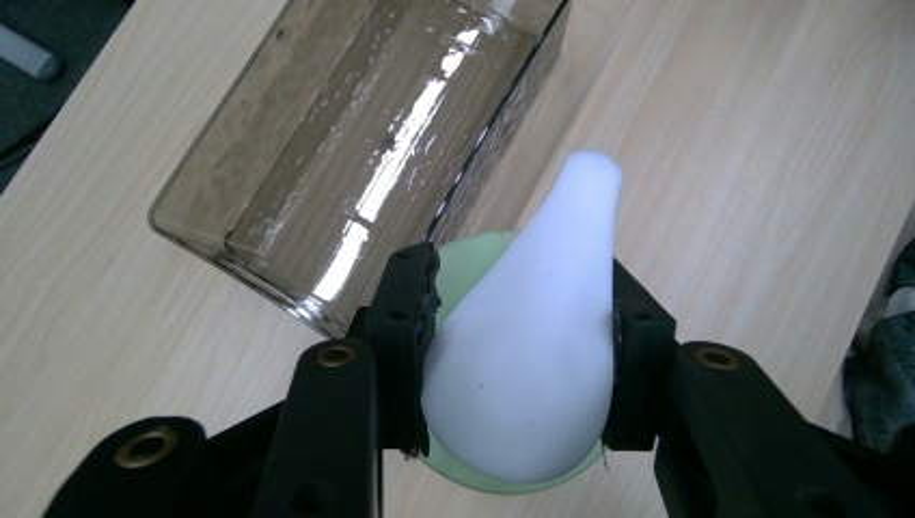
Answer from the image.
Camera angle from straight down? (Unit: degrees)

Around 11°.

